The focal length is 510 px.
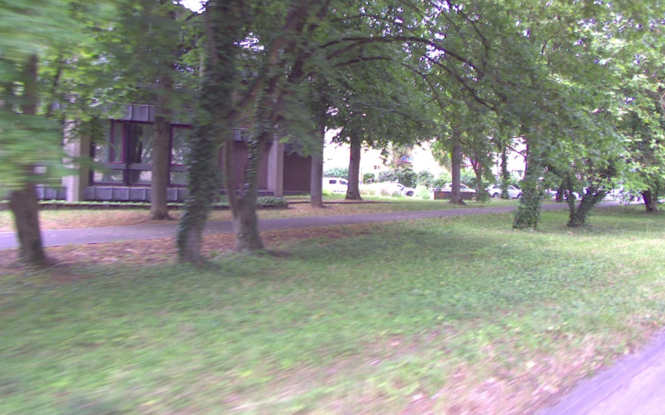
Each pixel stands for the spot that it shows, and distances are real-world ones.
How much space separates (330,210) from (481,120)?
922cm

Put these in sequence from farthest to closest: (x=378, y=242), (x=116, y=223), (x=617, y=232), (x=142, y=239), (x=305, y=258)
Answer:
(x=617, y=232), (x=116, y=223), (x=378, y=242), (x=142, y=239), (x=305, y=258)

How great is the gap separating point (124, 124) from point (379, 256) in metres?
13.7

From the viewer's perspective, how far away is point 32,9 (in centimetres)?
263

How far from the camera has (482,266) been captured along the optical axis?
28.8 ft

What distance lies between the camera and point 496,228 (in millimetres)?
16209

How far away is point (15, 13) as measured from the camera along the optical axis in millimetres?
2577

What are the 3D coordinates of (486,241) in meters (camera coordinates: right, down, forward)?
(3.68, 0.78, 12.62)

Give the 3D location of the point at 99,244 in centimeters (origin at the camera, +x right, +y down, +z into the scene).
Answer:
(-478, 72, 1026)

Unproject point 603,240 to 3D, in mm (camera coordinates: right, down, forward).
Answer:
(6546, 751, 12885)

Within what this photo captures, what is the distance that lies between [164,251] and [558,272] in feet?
23.3

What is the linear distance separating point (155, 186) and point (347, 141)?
732cm

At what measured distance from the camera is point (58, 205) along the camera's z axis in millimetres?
16551

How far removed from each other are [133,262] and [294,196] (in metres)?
18.4

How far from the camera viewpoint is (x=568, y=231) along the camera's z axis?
49.1ft

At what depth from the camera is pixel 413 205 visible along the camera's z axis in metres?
25.1

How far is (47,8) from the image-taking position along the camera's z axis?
2633 mm

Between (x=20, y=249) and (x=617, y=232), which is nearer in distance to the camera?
(x=20, y=249)

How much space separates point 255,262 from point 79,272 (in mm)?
2899

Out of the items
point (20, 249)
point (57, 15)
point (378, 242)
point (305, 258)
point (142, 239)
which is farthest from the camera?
point (378, 242)

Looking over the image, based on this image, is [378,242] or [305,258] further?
[378,242]

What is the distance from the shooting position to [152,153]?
15.6 meters

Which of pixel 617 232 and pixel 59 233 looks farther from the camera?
pixel 617 232
